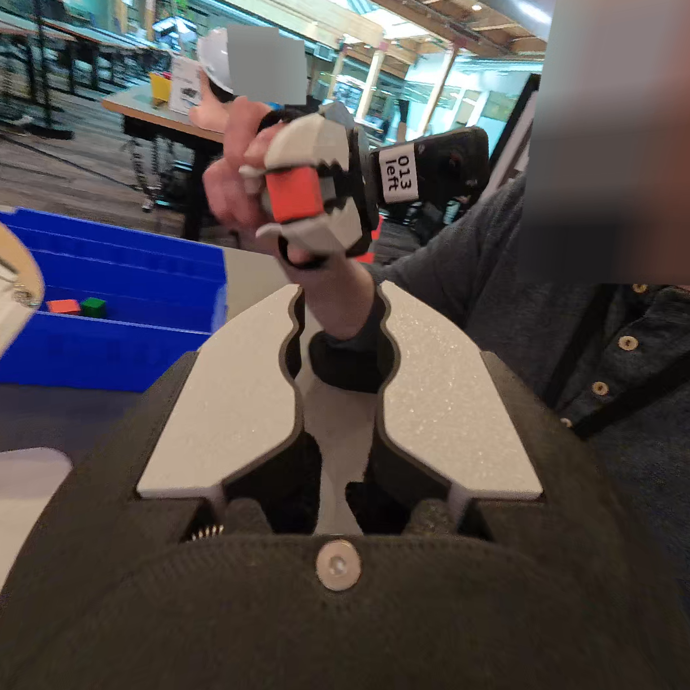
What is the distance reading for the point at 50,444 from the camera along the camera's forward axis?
328 mm

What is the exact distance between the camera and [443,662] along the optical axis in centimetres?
4.4

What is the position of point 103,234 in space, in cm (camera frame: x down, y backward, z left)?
(-15.1, -46.4, 32.2)

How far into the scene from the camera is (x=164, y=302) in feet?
1.755

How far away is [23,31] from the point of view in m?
2.595

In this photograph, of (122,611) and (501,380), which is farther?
(501,380)

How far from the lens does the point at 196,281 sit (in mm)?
531

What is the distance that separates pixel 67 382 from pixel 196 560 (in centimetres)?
41.3

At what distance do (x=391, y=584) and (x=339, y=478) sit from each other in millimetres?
368

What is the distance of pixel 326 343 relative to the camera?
545 millimetres

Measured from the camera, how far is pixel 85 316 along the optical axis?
455 millimetres

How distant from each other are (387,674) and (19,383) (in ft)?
1.496

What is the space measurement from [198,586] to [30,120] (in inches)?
173.50

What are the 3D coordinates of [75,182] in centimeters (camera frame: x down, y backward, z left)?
(-118.8, -247.1, 193.9)

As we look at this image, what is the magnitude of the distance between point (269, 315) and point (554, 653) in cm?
8.8

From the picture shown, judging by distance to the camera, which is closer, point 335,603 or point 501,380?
point 335,603

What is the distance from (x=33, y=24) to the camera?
3255 mm

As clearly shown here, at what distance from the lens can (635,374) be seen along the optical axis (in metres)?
0.292

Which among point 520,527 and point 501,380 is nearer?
point 520,527

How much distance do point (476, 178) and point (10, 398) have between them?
0.456 meters

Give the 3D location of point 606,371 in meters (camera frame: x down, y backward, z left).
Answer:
(0.019, -0.309, -0.219)
